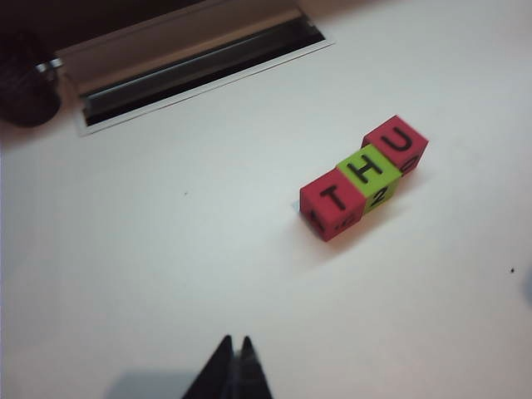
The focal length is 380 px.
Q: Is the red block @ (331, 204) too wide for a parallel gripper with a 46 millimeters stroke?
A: Yes
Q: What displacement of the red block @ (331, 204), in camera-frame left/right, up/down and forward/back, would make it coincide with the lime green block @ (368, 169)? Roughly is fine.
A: 43 millimeters to the right; 37 millimeters up; 18 millimeters forward
